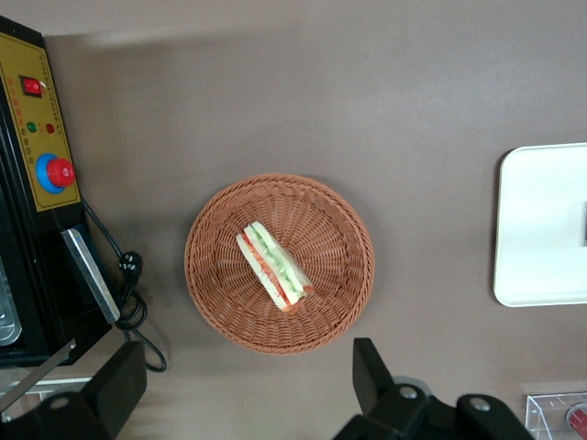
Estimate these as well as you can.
### Looking at this photo, what's the depth of pixel [252, 95]? [millimeters] Roughly is fine.
~550 mm

### More than 900 mm between the camera and pixel [137, 153]?
no

### Give the 3D distance separating pixel [356, 405] and pixel [252, 95]. [millimeters] Roughly is fine.
~581 mm

